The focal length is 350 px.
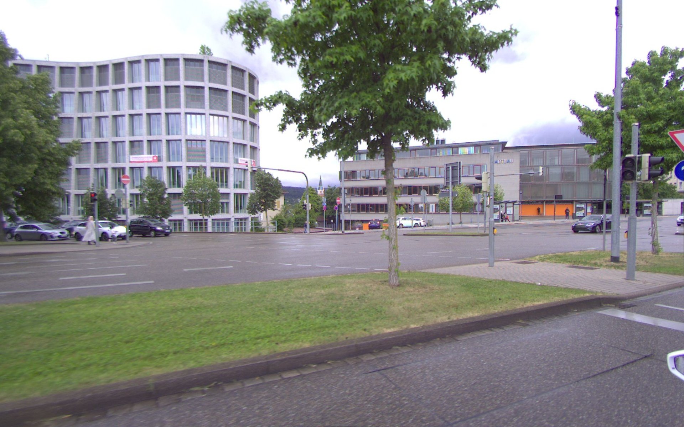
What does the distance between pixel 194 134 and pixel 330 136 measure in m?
48.2

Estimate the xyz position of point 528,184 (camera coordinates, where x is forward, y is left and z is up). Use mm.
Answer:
(71413, -37436, 6137)

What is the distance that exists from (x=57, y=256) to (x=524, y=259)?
16.9 m

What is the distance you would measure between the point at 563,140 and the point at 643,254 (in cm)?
6846

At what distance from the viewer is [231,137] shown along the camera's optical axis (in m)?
51.7

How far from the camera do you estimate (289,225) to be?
163 ft

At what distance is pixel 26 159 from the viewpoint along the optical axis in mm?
19303

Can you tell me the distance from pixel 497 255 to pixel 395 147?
7.47 metres

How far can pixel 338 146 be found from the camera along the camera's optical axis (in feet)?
21.4

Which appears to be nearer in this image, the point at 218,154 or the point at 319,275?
the point at 319,275

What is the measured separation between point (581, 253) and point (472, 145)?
55.3 meters

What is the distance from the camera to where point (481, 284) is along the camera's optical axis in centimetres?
699

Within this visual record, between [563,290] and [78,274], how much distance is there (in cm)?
1116

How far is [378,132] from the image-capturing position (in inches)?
272

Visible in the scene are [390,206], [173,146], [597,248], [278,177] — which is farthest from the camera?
[173,146]

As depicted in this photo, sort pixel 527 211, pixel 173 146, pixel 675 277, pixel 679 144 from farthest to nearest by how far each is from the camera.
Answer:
pixel 527 211
pixel 173 146
pixel 679 144
pixel 675 277

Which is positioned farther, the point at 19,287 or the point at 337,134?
the point at 19,287

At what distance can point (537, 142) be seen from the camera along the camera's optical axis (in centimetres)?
7086

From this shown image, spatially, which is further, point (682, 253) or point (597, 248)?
point (597, 248)

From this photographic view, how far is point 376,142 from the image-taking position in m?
7.02

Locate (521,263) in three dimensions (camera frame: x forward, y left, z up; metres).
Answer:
(10.34, -5.21, -1.35)

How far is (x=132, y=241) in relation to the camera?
67.8ft

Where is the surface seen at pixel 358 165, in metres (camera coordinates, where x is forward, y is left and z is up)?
(70.40, -2.86, 9.81)
